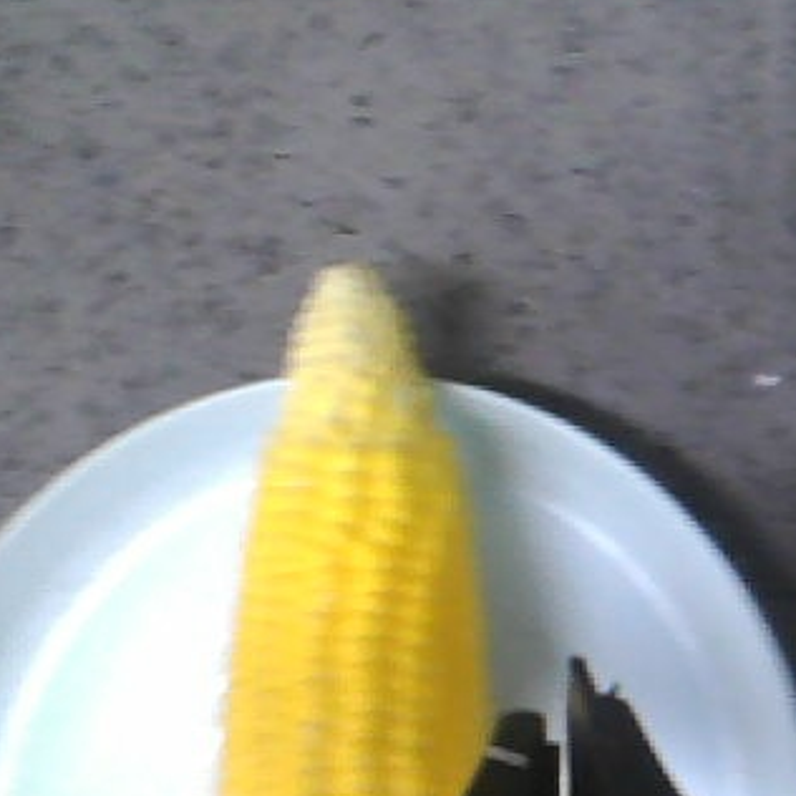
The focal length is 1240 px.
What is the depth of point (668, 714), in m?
0.237
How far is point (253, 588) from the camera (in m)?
0.205
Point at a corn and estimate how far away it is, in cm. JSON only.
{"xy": [356, 716], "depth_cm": 19.3}
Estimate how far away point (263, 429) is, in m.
0.242
